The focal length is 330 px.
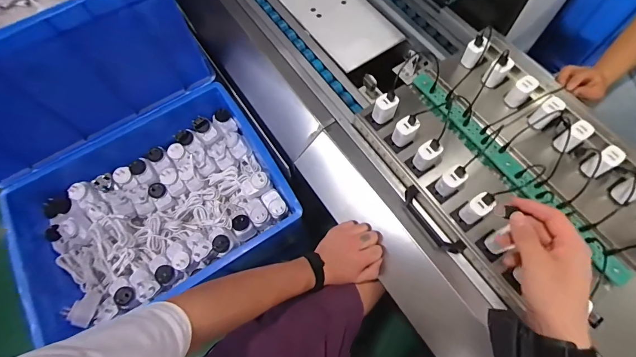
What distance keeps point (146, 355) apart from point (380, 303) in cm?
83.9

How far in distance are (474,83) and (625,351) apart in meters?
0.552

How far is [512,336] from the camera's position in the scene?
1.161ft

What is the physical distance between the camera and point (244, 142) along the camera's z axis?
823mm

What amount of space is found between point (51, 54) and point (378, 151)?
0.670m

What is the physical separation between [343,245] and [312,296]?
106mm

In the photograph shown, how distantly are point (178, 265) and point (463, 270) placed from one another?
1.861ft

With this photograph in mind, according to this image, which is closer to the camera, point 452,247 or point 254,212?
point 452,247

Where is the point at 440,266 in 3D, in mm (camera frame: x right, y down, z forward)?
(209, 151, 563)

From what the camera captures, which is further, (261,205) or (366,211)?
(261,205)

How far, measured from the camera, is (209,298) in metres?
0.430

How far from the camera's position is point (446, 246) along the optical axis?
55.7cm

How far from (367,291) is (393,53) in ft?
1.766

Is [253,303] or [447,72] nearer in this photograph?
[253,303]

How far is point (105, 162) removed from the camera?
2.577 feet

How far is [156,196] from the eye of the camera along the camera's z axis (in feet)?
2.587

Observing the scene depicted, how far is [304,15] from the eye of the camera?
828 millimetres

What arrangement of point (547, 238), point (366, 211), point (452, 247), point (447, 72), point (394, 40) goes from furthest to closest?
point (394, 40) > point (447, 72) > point (366, 211) > point (452, 247) > point (547, 238)

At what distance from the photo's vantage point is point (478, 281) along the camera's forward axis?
1.754 feet

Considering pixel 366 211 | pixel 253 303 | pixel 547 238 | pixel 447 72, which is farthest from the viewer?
pixel 447 72

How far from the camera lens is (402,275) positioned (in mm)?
608

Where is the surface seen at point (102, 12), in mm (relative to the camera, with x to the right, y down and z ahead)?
(-370, -285, 573)

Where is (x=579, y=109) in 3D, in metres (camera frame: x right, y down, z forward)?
(0.473, -0.126, 0.591)
